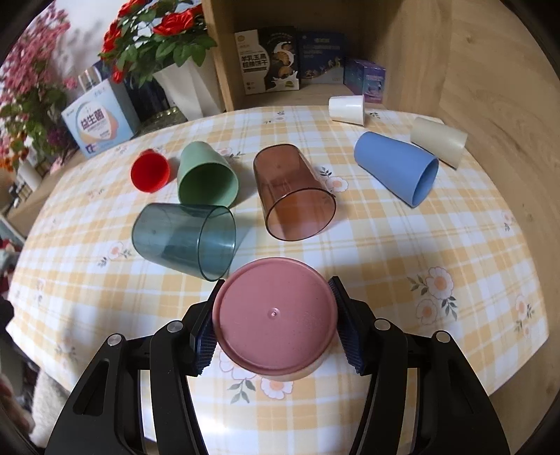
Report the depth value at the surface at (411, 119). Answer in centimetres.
The estimated depth of the surface at (411, 119) from the camera is 39 centimetres.
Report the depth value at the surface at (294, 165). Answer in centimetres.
The surface at (294, 165) sits 21 centimetres from the camera.
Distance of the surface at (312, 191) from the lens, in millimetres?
The surface at (312, 191) appears at a camera distance of 186 millimetres.
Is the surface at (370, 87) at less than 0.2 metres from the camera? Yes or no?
No.
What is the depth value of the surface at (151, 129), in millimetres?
Measured from the camera, the surface at (151, 129) is 554 millimetres away.
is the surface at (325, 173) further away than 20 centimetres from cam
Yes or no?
Yes.
